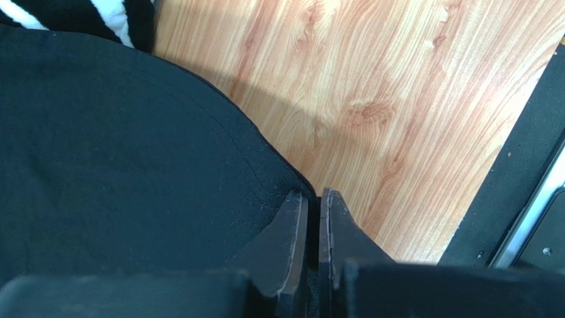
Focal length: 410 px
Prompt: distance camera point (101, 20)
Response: Roughly 418 millimeters

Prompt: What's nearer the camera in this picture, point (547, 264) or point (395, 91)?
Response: Point (547, 264)

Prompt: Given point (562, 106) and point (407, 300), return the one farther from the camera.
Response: Point (562, 106)

